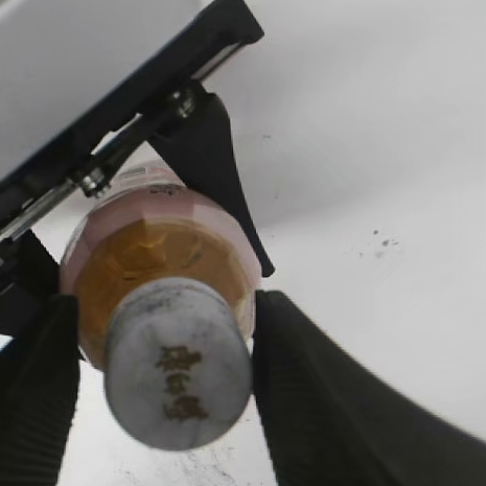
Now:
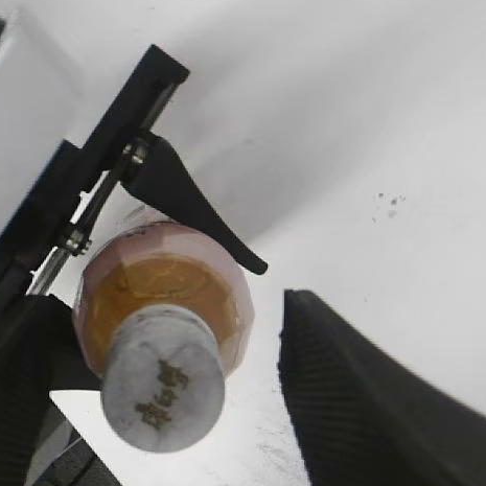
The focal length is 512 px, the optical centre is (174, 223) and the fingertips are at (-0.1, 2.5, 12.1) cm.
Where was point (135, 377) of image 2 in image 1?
[155, 358]
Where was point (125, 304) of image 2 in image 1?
[137, 266]
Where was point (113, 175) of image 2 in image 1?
[151, 120]
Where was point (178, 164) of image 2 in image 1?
[224, 132]
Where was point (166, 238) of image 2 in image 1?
[197, 207]
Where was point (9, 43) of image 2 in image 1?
out of view
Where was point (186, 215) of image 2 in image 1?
[213, 188]
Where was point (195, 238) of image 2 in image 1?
[224, 216]
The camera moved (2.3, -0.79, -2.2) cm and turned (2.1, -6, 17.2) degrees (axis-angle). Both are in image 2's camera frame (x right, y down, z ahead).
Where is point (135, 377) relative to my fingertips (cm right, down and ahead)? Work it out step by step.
Match in image 1: (155, 358)
Lens distortion: small
With the camera's turn undone = (155, 358) rotated by (-2.1, 6, -17.2) degrees = (252, 370)
Parallax in x = 252 - 135 = 117 px
Pixels from centre = 252 - 174 = 78 px
Depth = (focal length * move right - pixels from centre * move ahead) / parallax = (512 * 2.3 - 78 * (-2.2)) / 117 = (1177.6 - (-171.6)) / 117 = 1349.2 / 117 = 11.5 cm
Right of the camera = (x - centre x) * depth / focal length = (135 - 174) * 11.5 / 512 = -0.9 cm
Down from the camera = (y - centre y) * depth / focal length = (377 - 223) * 11.5 / 512 = 3.5 cm
From the fingertips = (right, down, depth) - fingertips = (-0.9, 3.5, 11.5) - (-0.1, 2.5, 12.1) = (-0.8, 1.0, -0.6) cm
Between the fingers? yes
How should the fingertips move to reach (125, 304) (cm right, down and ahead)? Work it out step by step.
Match in image 1: (137, 266)
Lens distortion: small
With the camera's turn undone = (137, 266) rotated by (-2.1, 6, -17.2) degrees = (207, 286)
Parallax in x = 207 - 125 = 82 px
Pixels from centre = 207 - 174 = 33 px
Depth = (focal length * move right - pixels from centre * move ahead) / parallax = (512 * 2.3 - 33 * (-2.2)) / 82 = (1177.6 - (-72.6)) / 82 = 1250.2 / 82 = 15.2 cm
Right of the camera = (x - centre x) * depth / focal length = (125 - 174) * 15.2 / 512 = -1.5 cm
Down from the camera = (y - centre y) * depth / focal length = (304 - 223) * 15.2 / 512 = 2.4 cm
From the fingertips = (right, down, depth) - fingertips = (-1.5, 2.4, 15.2) - (-0.1, 2.5, 12.1) = (-1.4, -0.1, 3.1) cm
Between the fingers? no
